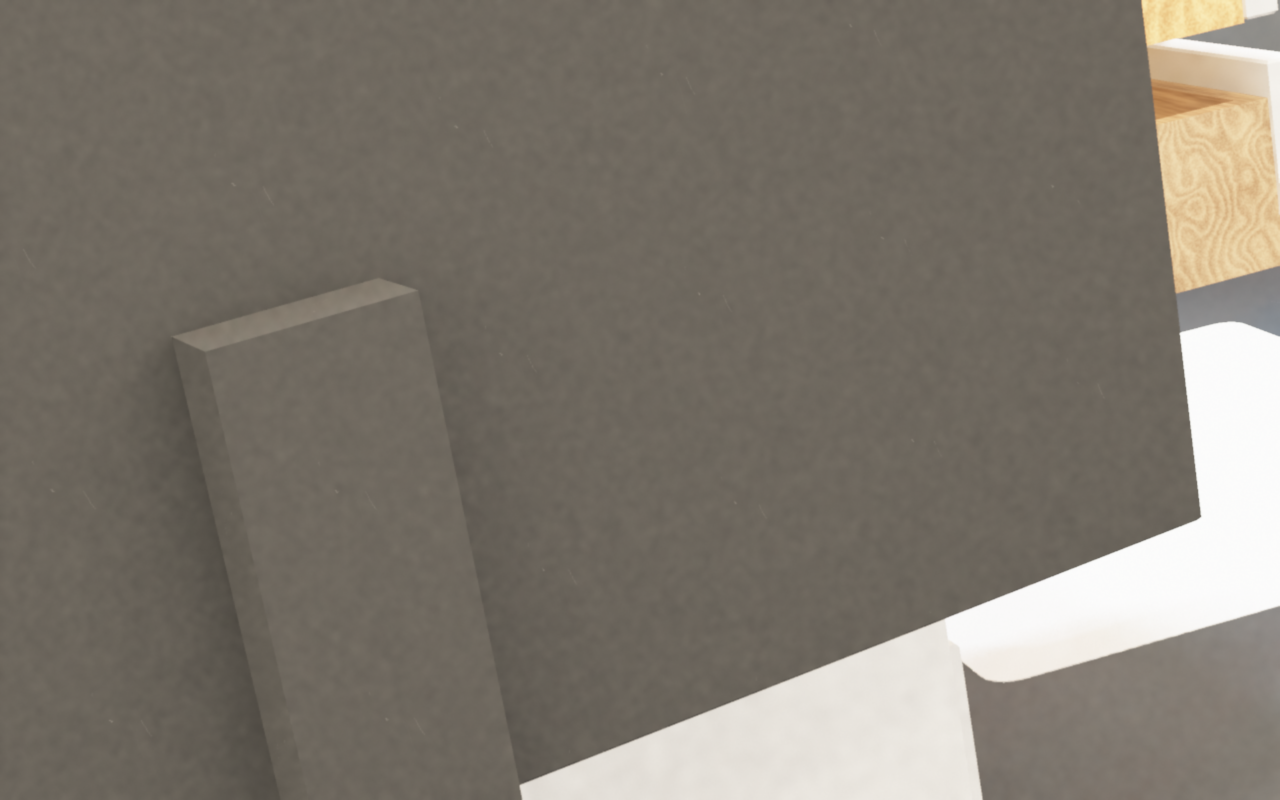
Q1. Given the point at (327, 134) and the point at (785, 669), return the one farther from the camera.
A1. the point at (785, 669)

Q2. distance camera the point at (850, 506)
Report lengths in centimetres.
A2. 69.1 cm

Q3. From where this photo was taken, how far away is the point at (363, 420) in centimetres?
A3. 58.5 cm

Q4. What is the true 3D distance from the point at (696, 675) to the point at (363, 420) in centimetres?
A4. 14.1 cm

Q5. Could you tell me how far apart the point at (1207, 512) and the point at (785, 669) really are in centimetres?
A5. 50.1 cm

